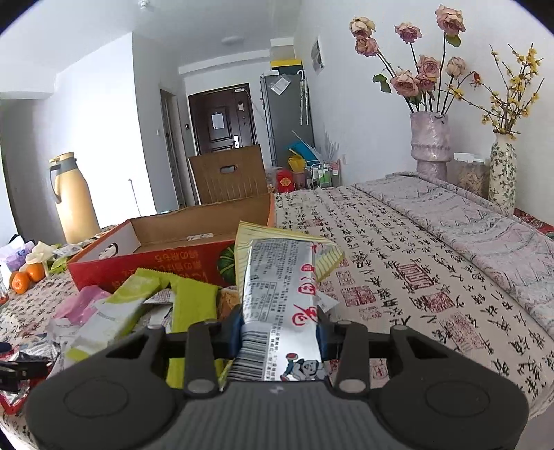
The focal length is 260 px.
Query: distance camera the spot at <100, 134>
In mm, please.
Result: 2262 millimetres
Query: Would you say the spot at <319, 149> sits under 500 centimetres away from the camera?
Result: yes
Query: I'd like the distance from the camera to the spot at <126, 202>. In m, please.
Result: 2.624 metres
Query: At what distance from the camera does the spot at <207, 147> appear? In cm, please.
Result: 443.9 centimetres
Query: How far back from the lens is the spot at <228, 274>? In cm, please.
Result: 29.9 centimetres
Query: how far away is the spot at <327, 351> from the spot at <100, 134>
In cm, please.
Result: 332.6 centimetres
